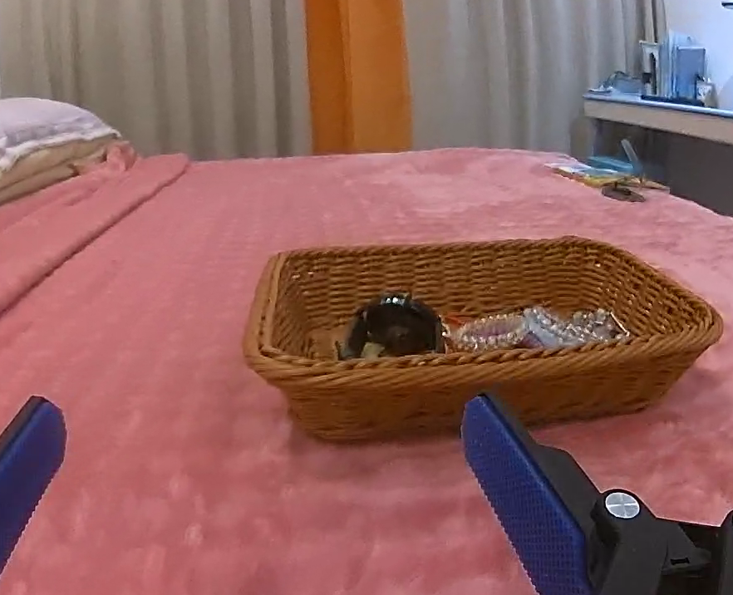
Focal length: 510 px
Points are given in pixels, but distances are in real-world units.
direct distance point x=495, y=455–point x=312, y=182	38 inches
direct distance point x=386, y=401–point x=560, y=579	7 inches
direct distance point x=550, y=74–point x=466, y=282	81 inches
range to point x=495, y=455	4 inches
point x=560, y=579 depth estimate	3 inches
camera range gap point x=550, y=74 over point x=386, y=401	71 inches
